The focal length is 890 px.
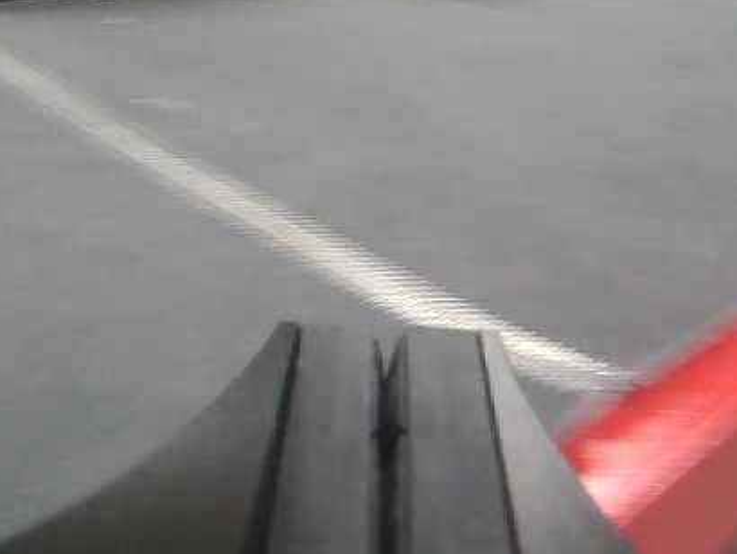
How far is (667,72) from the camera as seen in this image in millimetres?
855

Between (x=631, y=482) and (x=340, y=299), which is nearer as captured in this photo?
(x=631, y=482)

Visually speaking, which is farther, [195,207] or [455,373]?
[195,207]

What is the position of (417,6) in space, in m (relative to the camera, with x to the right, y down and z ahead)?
(0.065, -0.349, 1.116)

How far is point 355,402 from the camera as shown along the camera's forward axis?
10.0 centimetres

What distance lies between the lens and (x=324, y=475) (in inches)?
3.37

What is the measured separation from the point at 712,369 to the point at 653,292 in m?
0.085

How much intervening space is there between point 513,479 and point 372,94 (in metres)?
0.678

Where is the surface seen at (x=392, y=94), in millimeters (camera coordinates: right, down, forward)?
(22, -157, 751)

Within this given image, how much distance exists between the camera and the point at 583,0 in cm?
121.3

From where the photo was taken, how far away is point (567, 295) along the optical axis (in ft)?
1.445

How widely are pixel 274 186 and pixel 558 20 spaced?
64.9 centimetres

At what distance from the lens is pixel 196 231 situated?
19.39 inches

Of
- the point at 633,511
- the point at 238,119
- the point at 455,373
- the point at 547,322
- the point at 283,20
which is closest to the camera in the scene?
the point at 455,373

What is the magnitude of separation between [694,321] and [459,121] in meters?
0.316

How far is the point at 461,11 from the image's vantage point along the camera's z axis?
1.104m

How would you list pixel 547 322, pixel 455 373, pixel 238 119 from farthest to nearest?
pixel 238 119 > pixel 547 322 > pixel 455 373

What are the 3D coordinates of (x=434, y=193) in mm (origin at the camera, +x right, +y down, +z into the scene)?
(42, -53, 554)

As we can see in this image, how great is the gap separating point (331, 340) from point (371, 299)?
318 millimetres

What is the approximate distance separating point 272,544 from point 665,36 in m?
1.041

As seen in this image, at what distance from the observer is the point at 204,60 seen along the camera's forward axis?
0.821 m

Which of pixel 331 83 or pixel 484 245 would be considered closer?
pixel 484 245

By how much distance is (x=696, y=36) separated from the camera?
1.020 m
